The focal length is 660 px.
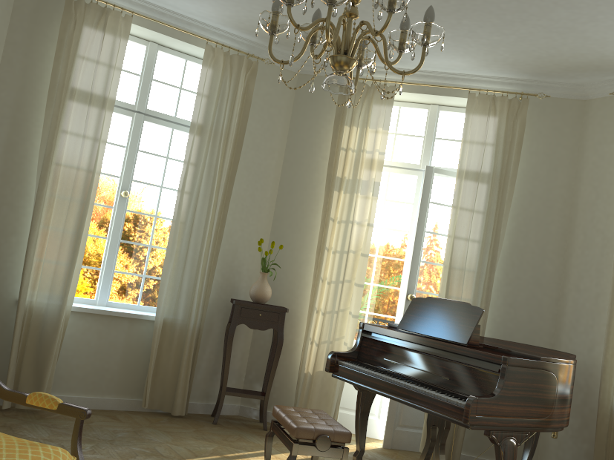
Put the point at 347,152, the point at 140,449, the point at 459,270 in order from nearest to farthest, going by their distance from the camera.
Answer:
the point at 140,449
the point at 459,270
the point at 347,152

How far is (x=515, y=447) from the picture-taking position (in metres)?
3.90

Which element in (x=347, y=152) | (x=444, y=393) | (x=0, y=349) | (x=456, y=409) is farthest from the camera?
(x=347, y=152)

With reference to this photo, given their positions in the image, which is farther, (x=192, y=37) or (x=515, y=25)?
(x=192, y=37)

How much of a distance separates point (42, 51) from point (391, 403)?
4.36m

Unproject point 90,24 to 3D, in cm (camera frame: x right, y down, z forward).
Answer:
(-182, -173, 554)

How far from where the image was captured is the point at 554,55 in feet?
17.9

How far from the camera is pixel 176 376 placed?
5.99 metres

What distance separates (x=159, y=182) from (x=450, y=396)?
3600 millimetres

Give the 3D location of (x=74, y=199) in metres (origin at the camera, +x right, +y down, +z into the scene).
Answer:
(-1.91, -0.25, 5.45)

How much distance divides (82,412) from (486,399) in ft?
7.19

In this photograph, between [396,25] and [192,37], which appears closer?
[396,25]

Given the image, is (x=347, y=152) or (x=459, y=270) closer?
(x=459, y=270)

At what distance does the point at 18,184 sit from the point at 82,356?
5.10 ft

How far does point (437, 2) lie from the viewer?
487 centimetres

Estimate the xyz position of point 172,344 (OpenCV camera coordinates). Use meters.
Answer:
(-1.21, 1.03, 5.98)

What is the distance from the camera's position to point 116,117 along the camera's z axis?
6.14 metres

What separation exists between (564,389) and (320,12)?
283 centimetres

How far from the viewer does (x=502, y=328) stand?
601 centimetres

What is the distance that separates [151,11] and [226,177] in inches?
64.2

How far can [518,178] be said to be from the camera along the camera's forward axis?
6.13 meters

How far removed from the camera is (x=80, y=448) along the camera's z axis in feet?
9.30

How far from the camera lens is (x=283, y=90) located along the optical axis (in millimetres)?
6686
